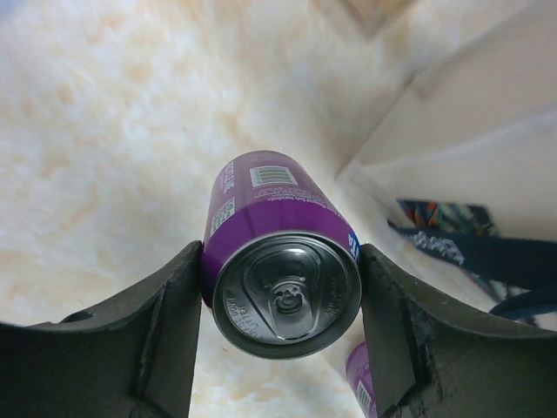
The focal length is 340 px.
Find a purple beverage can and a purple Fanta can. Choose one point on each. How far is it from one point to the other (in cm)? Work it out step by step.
Purple beverage can: pixel (281, 285), depth ≈ 11.8 cm
Purple Fanta can: pixel (359, 376), depth ≈ 31.7 cm
Difference across the image ≈ 14.9 cm
Depth difference = 31.7 - 11.8 = 19.9 cm
Distance = sqrt(difference across the image^2 + depth difference^2) = sqrt(14.9^2 + 19.9^2) = 24.9 cm
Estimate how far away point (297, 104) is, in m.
0.347
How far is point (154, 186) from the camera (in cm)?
33.9
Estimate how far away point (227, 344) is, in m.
0.352
